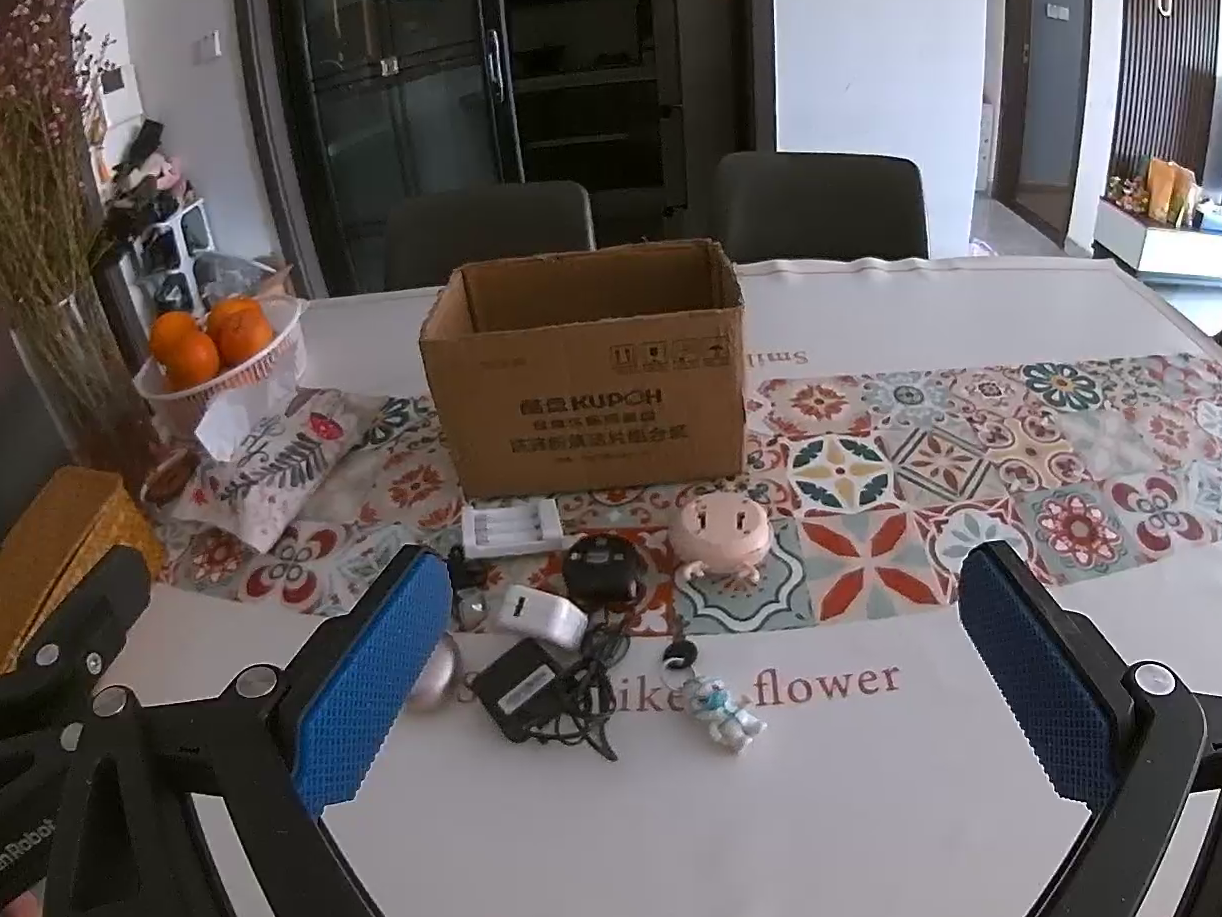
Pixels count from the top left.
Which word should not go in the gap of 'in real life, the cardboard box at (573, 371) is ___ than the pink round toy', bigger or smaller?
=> smaller
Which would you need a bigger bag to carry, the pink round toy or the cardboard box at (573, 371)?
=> the cardboard box
